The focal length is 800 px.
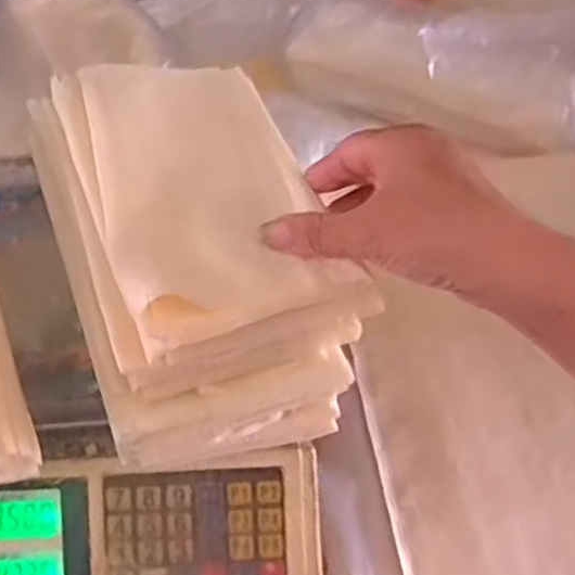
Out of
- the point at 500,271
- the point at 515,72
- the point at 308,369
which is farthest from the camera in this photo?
the point at 515,72

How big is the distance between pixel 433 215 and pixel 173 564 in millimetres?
261

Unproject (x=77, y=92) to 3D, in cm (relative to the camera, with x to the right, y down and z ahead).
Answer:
(-12.8, -11.9, 47.7)

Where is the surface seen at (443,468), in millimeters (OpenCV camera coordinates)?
(99, 116, 536)

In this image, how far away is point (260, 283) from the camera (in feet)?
1.206

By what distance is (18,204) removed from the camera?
56.8 centimetres

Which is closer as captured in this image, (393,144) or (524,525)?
(393,144)

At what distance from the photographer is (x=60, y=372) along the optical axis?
18.69 inches

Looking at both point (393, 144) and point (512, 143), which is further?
point (512, 143)

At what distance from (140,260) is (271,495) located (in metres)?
0.183

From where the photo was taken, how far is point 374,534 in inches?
20.09

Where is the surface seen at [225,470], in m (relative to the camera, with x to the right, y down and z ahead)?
(-0.037, 0.107, 0.471)

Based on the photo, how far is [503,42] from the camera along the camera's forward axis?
706 mm

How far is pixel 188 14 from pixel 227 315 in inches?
24.40

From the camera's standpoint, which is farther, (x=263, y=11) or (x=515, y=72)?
(x=263, y=11)

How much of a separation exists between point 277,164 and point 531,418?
25.2 cm

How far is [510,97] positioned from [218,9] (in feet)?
1.159

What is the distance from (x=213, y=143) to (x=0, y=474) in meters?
0.213

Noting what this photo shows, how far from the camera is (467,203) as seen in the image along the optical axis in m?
0.337

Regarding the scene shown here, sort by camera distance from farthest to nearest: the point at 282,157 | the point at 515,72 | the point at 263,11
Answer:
the point at 263,11, the point at 515,72, the point at 282,157

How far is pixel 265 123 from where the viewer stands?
1.608 feet

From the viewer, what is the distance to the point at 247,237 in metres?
0.395

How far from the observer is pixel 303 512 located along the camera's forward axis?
18.91 inches
